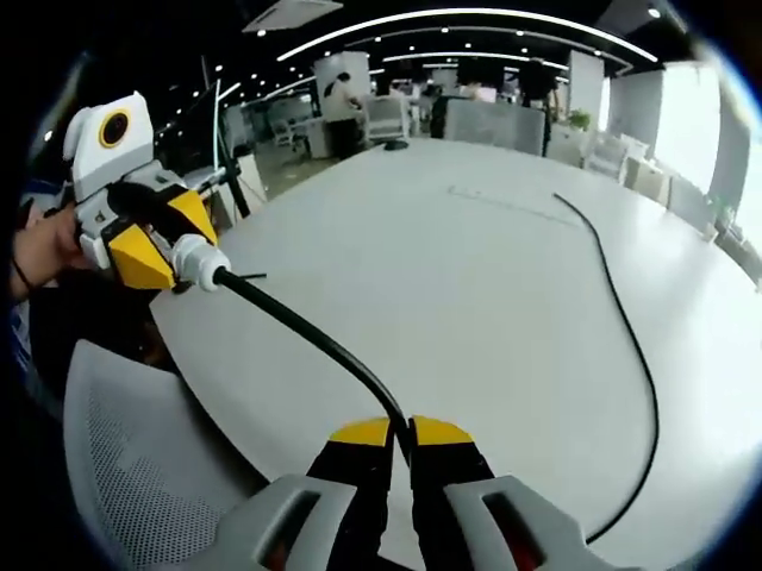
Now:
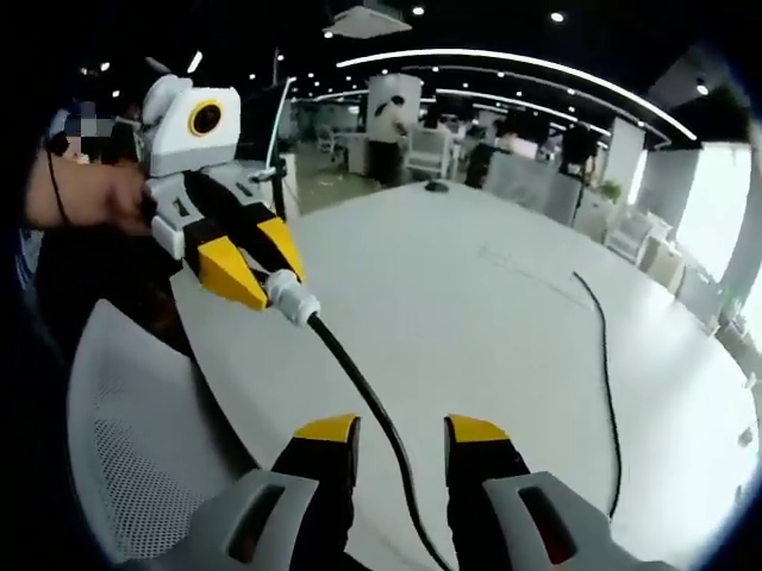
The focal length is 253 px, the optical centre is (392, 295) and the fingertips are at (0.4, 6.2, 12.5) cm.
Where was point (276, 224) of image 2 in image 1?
[188, 197]
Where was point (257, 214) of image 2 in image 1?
[169, 194]
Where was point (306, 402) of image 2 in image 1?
[289, 390]
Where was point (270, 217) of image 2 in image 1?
[182, 192]
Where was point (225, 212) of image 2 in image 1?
[136, 203]
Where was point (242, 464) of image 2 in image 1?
[242, 471]
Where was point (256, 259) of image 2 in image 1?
[165, 237]
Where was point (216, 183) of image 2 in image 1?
[133, 184]
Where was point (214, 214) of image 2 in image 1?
[128, 210]
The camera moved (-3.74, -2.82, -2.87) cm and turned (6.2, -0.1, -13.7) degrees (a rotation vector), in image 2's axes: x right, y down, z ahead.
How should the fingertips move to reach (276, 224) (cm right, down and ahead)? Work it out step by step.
In image 1: (188, 197)
Lens distortion: too large to triangulate
Estimated depth ~ 14.2 cm
Right of the camera ~ -7.2 cm
Down from the camera ~ -4.5 cm
Offset = (right, down, depth) - fingertips = (-7.2, -4.5, 14.2) - (0.4, 6.2, 12.5) = (-7.6, -10.7, 1.7) cm
Between the fingers? no
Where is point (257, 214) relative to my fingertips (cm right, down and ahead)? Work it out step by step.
In image 1: (169, 194)
Lens distortion: too large to triangulate
Estimated depth ~ 13.7 cm
Right of the camera ~ -8.5 cm
Down from the camera ~ -5.1 cm
Offset = (right, down, depth) - fingertips = (-8.5, -5.1, 13.7) - (0.4, 6.2, 12.5) = (-8.9, -11.3, 1.2) cm
Between the fingers? no
